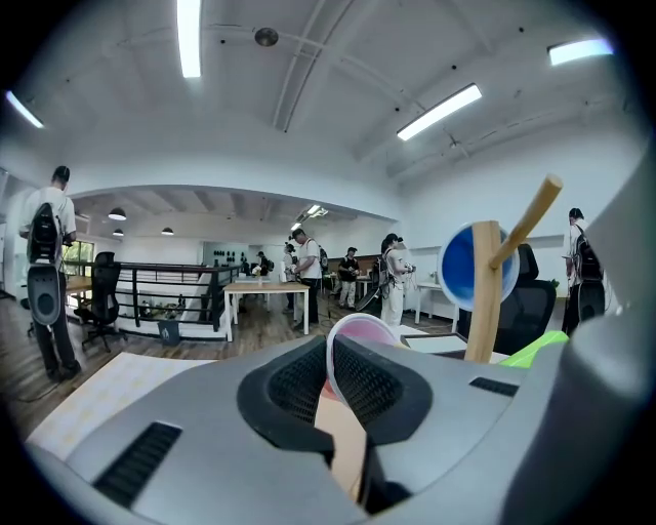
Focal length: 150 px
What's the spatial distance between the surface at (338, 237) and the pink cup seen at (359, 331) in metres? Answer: 5.49 metres
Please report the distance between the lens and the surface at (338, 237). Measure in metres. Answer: 5.53 metres
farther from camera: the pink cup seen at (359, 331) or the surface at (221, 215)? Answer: the surface at (221, 215)
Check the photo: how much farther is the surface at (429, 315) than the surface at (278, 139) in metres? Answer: 0.50 metres
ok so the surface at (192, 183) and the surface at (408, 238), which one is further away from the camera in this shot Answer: the surface at (408, 238)
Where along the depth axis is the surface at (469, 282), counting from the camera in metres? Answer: 0.11 metres
